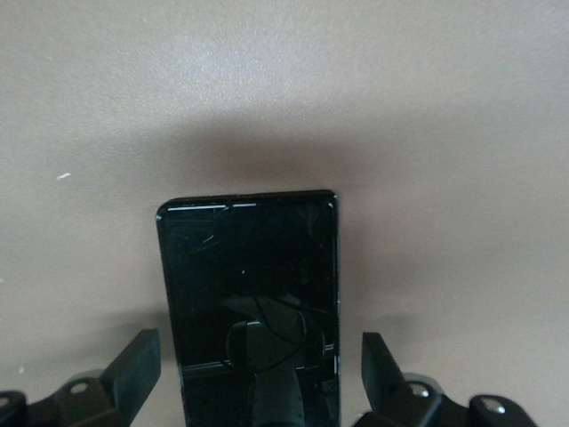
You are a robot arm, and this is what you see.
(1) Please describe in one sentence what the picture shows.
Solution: A black, glossy, phone-like object with rounded corners lies on a plain beige surface between the two black jaws of a gripper.
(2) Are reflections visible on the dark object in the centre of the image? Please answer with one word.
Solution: Yes
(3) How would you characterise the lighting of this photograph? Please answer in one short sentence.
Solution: The lighting is soft and rather dim, with diffuse shadows on the surface.
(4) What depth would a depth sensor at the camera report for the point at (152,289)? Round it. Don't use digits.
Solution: Fifteen centimetres.
